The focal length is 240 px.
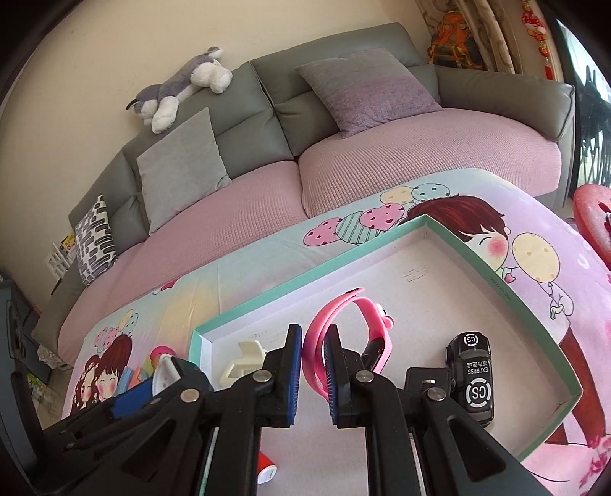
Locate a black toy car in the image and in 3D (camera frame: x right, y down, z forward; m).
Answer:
[474, 378], at (0.101, 0.067, 0.107)

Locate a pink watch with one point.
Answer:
(367,324)

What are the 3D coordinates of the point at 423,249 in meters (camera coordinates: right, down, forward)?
(0.121, -0.021, 0.228)

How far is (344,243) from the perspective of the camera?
290 mm

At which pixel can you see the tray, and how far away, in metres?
(407, 292), 0.204 metres

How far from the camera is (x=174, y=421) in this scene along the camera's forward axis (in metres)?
0.051

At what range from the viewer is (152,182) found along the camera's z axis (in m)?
0.734

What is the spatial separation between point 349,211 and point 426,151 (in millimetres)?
255

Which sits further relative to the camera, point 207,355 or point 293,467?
point 207,355

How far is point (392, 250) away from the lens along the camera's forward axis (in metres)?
0.237

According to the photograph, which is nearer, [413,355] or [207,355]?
[413,355]

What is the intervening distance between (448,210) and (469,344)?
0.599ft

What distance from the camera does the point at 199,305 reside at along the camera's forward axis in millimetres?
321

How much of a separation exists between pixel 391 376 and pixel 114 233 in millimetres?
1333

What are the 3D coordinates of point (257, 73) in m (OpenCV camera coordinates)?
(-0.231, -0.866, 0.746)

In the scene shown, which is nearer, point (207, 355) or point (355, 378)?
point (355, 378)

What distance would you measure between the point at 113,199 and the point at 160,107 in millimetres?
541

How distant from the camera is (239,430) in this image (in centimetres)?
5.1

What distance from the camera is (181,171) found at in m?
0.720

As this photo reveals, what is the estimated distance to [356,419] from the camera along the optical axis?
0.064 metres
